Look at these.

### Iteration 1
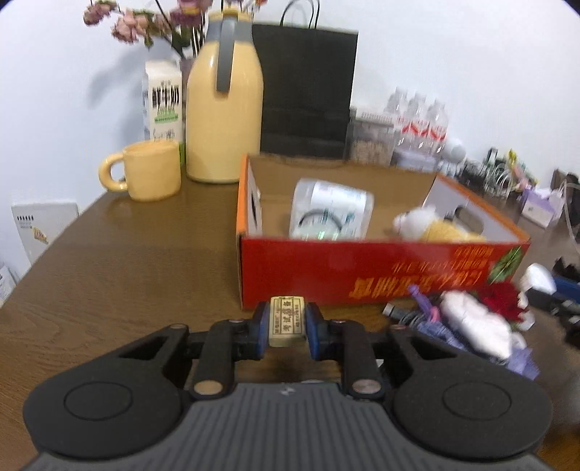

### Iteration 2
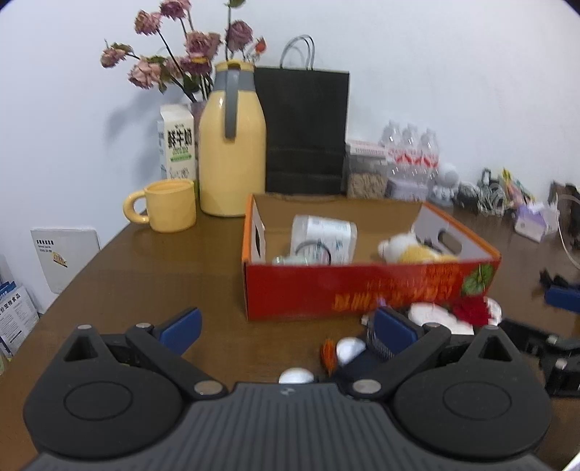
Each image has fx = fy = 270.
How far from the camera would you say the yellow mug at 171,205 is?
437 mm
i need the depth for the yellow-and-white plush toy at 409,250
315 mm
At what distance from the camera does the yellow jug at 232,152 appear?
475 mm
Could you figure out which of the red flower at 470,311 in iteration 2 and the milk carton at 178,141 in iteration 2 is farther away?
The milk carton
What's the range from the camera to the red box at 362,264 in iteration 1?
196 mm
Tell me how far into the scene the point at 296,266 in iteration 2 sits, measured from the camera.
241 mm
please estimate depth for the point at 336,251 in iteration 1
186 mm
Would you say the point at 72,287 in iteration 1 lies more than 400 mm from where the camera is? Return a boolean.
False
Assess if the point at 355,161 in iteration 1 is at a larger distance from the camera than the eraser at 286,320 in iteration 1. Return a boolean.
True
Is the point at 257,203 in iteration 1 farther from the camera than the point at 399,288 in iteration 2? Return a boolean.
True
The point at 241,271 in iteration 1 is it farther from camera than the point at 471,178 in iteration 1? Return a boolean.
False
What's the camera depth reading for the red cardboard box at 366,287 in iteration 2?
261 mm
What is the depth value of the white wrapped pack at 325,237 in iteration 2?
339 mm
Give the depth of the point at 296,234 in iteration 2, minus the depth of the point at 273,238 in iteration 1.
173 mm
